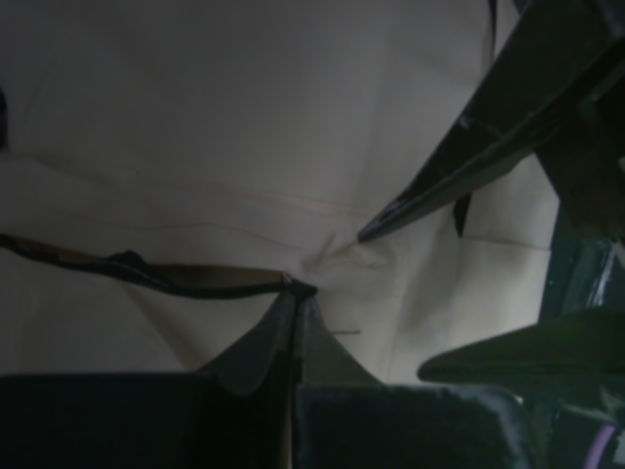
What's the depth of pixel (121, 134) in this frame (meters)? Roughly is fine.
Depth: 0.22 m.
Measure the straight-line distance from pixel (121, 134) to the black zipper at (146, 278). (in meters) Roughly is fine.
Looks like 0.09 m.
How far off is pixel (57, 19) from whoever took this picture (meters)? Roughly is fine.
0.21 m, roughly.
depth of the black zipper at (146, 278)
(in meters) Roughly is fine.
I'd say 0.18 m.
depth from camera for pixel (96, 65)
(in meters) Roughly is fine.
Roughly 0.21 m from the viewpoint.
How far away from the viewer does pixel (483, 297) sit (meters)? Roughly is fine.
I'd estimate 0.21 m.
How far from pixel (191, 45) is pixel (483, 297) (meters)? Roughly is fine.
Approximately 0.22 m.
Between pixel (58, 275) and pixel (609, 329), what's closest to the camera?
Pixel (609, 329) is in front.
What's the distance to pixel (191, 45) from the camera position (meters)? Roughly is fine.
Somewhere near 0.21 m.
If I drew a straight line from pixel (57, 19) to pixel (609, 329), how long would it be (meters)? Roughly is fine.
They're about 0.29 m apart.
